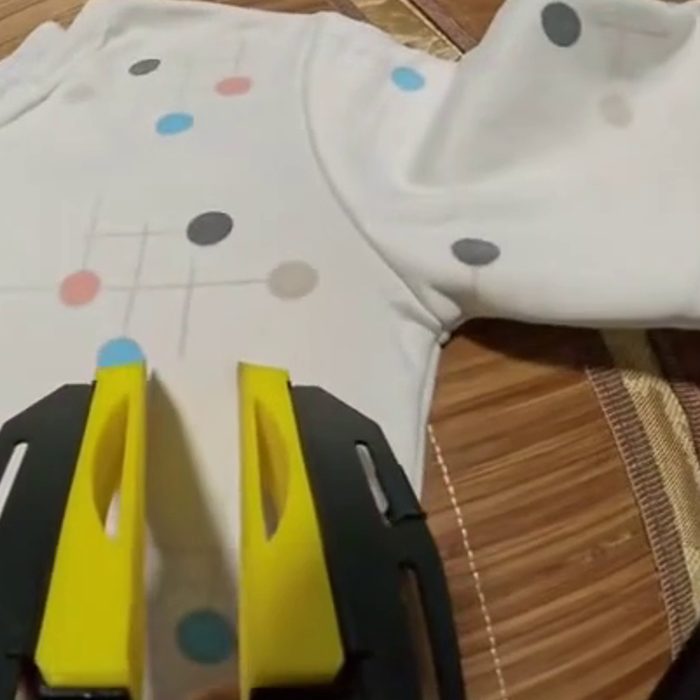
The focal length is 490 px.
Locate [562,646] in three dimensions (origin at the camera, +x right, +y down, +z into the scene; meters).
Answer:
(0.087, 0.105, 0.160)

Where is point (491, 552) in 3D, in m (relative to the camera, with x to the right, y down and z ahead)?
(0.055, 0.072, 0.173)

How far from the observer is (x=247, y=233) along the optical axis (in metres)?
0.218

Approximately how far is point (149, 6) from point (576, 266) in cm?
31.9

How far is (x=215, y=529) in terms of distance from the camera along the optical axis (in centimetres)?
16.6

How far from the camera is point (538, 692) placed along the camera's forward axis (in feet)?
0.501

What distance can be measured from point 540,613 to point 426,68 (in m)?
0.276

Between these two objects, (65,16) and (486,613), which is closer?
(486,613)

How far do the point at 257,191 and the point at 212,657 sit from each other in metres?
0.203

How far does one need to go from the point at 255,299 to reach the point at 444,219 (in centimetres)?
8.7

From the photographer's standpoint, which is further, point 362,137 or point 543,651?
point 362,137

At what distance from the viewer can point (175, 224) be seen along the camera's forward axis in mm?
219

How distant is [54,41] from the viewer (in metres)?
0.276

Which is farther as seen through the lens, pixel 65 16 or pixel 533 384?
pixel 65 16

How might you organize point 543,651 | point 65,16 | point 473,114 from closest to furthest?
point 543,651, point 473,114, point 65,16

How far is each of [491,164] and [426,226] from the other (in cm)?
5.1

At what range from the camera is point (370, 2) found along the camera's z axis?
1.048 feet

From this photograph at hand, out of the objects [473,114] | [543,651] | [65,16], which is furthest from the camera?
[65,16]

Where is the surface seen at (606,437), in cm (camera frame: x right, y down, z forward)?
(10.8, 3.3, 19.4)

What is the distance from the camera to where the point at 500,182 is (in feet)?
0.725

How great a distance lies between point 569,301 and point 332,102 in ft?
0.526

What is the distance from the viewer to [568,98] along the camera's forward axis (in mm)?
213

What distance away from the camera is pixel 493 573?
169 millimetres
